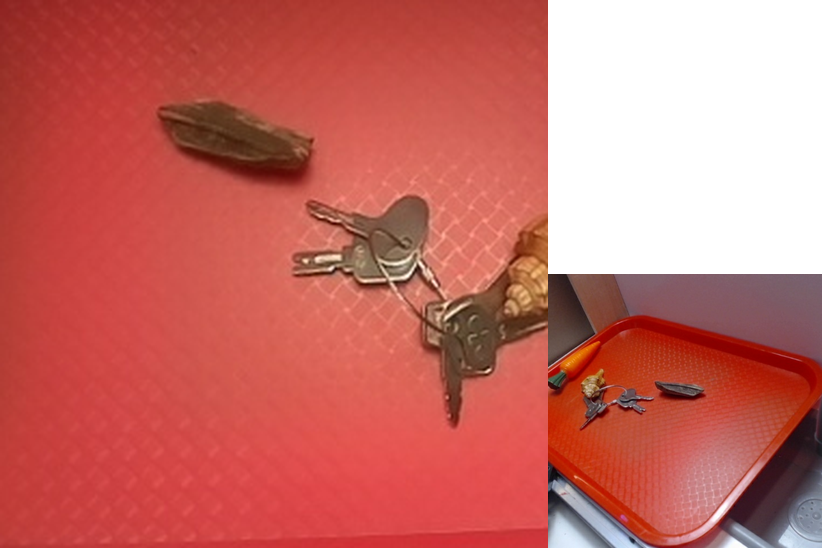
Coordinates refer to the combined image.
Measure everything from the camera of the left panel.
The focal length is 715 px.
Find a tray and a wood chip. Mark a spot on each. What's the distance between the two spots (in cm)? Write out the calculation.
Tray: pixel (149, 404), depth ≈ 29.9 cm
Wood chip: pixel (234, 134), depth ≈ 29.3 cm
Gap across the image ≈ 11.8 cm
Depth gap = 29.9 − 29.3 = 0.6 cm
Total distance = √(gap across the image² + depth gap²) = √(11.8² + 0.6²) = 11.8 cm
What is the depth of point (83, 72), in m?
0.314
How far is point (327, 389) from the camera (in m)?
0.297
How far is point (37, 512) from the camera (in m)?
0.296
